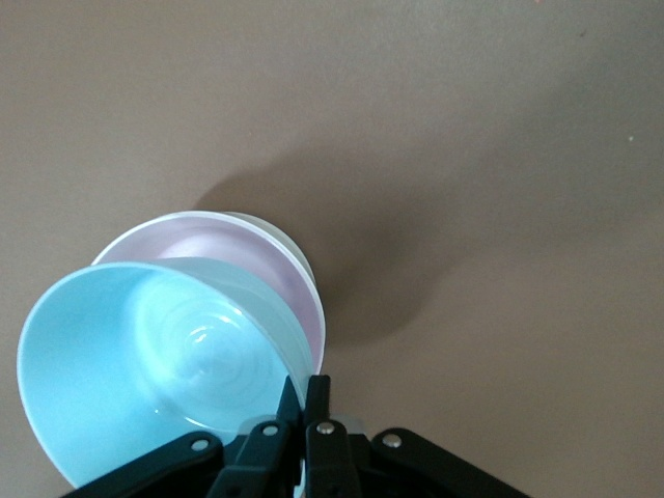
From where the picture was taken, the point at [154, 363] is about 19.4cm away.
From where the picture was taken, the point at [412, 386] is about 26.0cm away.
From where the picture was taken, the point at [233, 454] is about 11.3cm away.
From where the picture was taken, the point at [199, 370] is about 19.5cm away.
